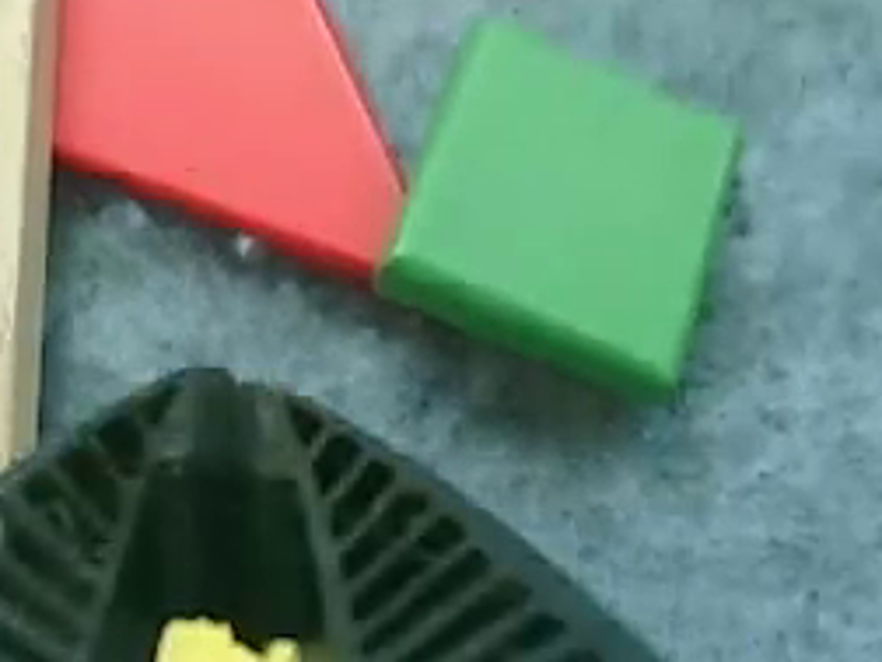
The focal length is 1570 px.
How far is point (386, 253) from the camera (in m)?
0.17
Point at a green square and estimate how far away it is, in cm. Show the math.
Pixel: (565, 204)
Edge pixels: (425, 153), (707, 258)
Size in the image = √((707 − 425)² + (258 − 153)²) = 301 px
Physical size ≈ 3.4 cm
Distance = focal length × physical size ÷ size in the image = 1570 × 3.4 ÷ 301 = 17.7 cm
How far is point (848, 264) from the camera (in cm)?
18.7
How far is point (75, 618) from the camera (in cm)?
9.6
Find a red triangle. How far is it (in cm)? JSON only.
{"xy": [208, 89], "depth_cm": 19.6}
